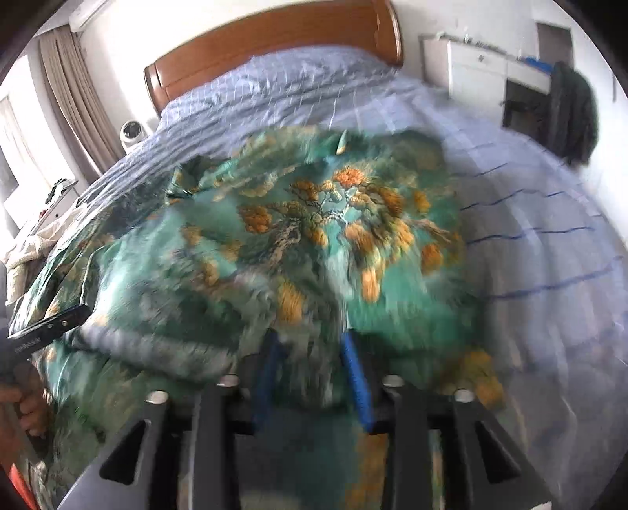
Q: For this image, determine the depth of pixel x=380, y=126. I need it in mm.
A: About 314 millimeters from the camera.
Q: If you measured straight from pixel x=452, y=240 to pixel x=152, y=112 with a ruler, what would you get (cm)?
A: I get 229 centimeters.
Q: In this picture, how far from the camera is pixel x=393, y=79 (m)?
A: That's 0.68 meters.
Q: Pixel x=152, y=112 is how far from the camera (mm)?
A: It's 1367 millimeters away.
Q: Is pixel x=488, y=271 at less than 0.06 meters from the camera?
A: nope
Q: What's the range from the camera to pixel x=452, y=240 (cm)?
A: Around 11 centimeters.
